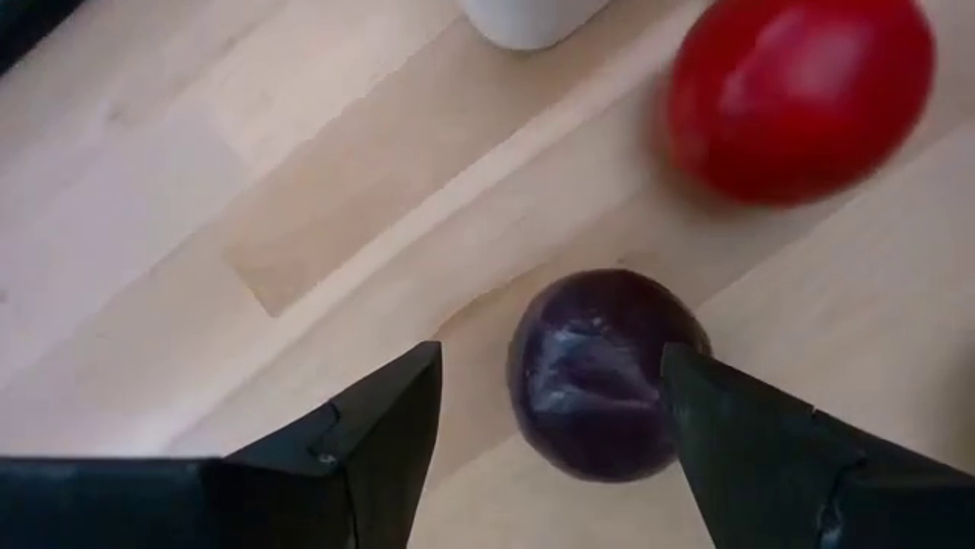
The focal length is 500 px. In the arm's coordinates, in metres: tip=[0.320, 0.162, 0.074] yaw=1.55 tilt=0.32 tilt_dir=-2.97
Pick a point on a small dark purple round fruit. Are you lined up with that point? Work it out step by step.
Small dark purple round fruit: at (587, 374)
Where the gripper would land: (534, 342)
Error right in the image ≈ 0.015 m
Error up in the image ≈ -0.009 m
Image right, in the arm's axes = (cos(yaw), sin(yaw)) = (cos(1.55), sin(1.55)) = (0.021, 1.000)
Image up, in the arm's axes = (-sin(yaw), cos(yaw)) = (-1.000, 0.021)
Move = error right × image right + error up × image up = 0.015 × (0.021, 1.000) + (-0.009) × (-1.000, 0.021) = (0.009, 0.015) m
New position = tip + move = (0.320, 0.162) + (0.009, 0.015) = (0.329, 0.177) m
Length of the move = √(0.009² + 0.015²) = 0.017 m
Lined up (within 0.02 m)? 0.017 < 0.02, so yes
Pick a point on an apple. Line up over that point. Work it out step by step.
Apple: at (800, 92)
Where the gripper would land: (534, 342)
Error right in the image ≈ 0.069 m
Error up in the image ≈ 0.067 m
Image right, in the arm's axes = (cos(yaw), sin(yaw)) = (cos(1.55), sin(1.55)) = (0.021, 1.000)
Image up, in the arm's axes = (-sin(yaw), cos(yaw)) = (-1.000, 0.021)
Move = error right × image right + error up × image up = 0.069 × (0.021, 1.000) + 0.067 × (-1.000, 0.021) = (-0.066, 0.070) m
New position = tip + move = (0.320, 0.162) + (-0.066, 0.070) = (0.254, 0.232) m
Length of the move = √((-0.066)² + 0.070²) = 0.096 m
Lined up to begin with (within 0.02 m)? 0.096 ≥ 0.02, so no
